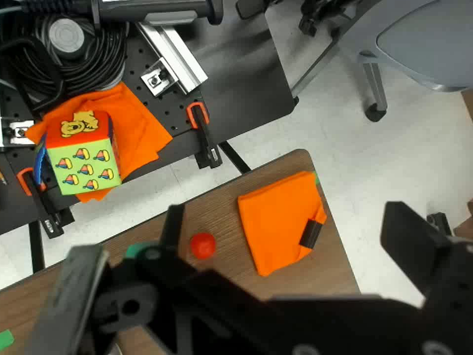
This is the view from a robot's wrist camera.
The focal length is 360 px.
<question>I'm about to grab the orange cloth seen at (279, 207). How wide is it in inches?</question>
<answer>6.0 inches</answer>
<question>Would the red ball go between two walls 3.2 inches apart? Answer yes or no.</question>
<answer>Yes</answer>
